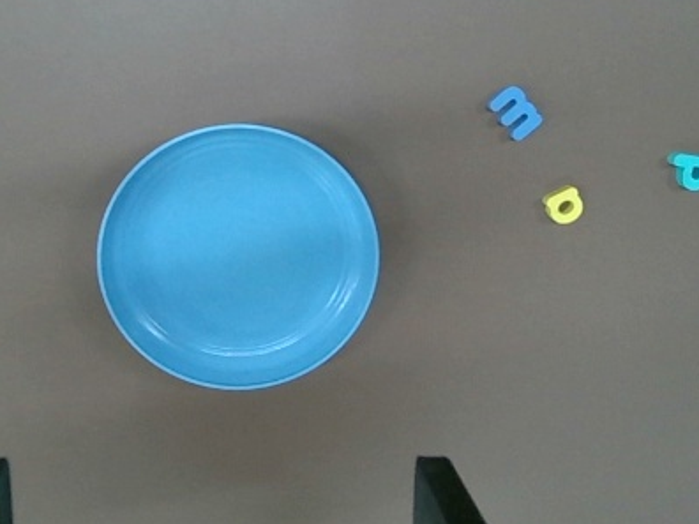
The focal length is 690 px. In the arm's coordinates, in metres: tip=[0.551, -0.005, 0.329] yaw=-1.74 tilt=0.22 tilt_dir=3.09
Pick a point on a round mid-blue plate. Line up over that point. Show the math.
Round mid-blue plate: pixel (239, 237)
Spot straight below the gripper: (229, 162)
Offset right in the image ~ 0.005 m
Offset up in the image ~ -0.055 m
Image right, in the arm's axes = (cos(yaw), sin(yaw)) = (cos(-1.74), sin(-1.74)) = (-0.168, -0.986)
Image up, in the arm's axes = (-sin(yaw), cos(yaw)) = (0.986, -0.168)
Move = offset right * image right + offset up * image up = 0.005 * (-0.168, -0.986) + (-0.055) * (0.986, -0.168) = (-0.055, 0.004) m
Goal = tip + move = (0.551, -0.005) + (-0.055, 0.004) = (0.496, -0.001) m
Distance to move = sqrt((-0.055)**2 + 0.004**2) = 0.055 m
Lined up before moving (within 0.02 m)? 0.055 >= 0.02, so no
